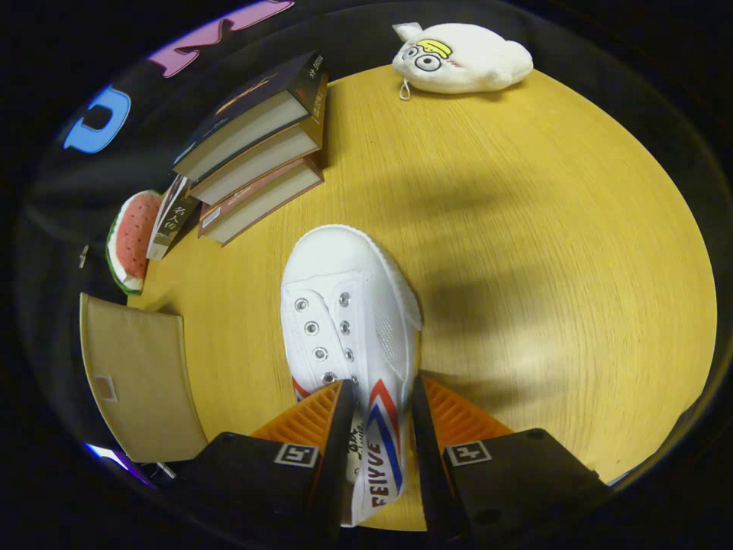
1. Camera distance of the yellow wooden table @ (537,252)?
5.6 inches
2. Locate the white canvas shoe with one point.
(345,306)
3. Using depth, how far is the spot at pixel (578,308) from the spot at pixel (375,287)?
5.4 inches
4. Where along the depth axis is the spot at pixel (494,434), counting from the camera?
2.8 inches
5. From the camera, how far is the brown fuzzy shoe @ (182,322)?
Not in view
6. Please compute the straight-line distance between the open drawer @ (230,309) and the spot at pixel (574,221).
Not found
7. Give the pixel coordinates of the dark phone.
No dark phone in view
